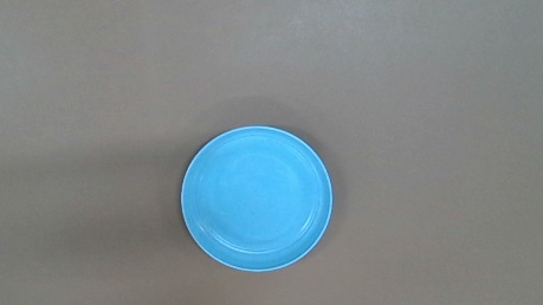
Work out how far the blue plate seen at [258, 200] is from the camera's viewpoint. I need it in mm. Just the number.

619

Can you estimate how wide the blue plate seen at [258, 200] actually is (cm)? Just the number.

20.0

